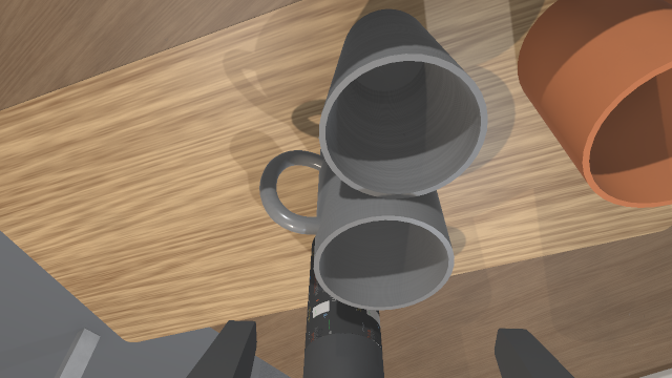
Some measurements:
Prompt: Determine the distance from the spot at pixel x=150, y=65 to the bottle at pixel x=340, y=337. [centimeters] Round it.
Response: Approximately 21 cm

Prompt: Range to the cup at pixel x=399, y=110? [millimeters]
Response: Approximately 275 mm

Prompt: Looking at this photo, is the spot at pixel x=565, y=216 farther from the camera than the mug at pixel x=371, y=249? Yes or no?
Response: Yes

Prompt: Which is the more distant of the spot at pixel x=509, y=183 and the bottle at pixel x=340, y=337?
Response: The spot at pixel x=509, y=183

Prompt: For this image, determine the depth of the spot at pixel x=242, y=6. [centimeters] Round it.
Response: Approximately 26 cm

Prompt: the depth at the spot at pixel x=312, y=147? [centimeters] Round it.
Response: Approximately 32 cm

